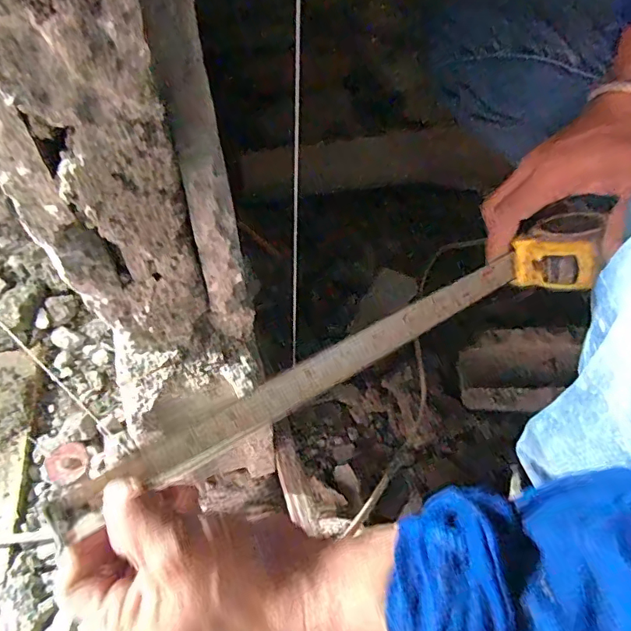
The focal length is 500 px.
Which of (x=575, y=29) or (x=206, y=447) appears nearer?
(x=206, y=447)

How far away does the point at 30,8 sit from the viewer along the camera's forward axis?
5.89 inches

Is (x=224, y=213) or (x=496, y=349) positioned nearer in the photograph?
(x=224, y=213)

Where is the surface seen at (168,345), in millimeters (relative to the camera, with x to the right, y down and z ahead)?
(-96, 20, 327)

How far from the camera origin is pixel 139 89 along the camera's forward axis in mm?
174

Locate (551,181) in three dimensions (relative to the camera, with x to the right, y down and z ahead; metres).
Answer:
(0.153, -0.087, 0.327)

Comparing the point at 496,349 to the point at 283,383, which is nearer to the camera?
the point at 283,383

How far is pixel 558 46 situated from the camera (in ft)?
1.351

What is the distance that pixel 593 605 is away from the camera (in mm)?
186

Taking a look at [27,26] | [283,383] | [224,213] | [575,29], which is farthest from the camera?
[575,29]

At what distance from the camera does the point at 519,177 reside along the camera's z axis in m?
0.348

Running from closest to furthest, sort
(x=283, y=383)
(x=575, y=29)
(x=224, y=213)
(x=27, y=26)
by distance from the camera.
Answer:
(x=27, y=26), (x=224, y=213), (x=283, y=383), (x=575, y=29)

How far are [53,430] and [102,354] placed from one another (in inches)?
4.28

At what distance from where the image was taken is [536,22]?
41.3cm

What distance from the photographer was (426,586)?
8.35 inches

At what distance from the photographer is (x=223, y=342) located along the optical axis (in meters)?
0.339

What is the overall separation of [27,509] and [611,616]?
59.5 centimetres

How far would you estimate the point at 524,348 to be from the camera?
1.863 ft

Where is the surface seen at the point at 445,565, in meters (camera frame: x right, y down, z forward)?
(0.055, 0.106, 0.212)

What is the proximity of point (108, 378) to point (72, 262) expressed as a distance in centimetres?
43.8

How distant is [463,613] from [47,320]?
0.640 meters

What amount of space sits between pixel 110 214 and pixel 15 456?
0.503 m

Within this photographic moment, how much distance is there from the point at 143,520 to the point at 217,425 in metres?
0.064
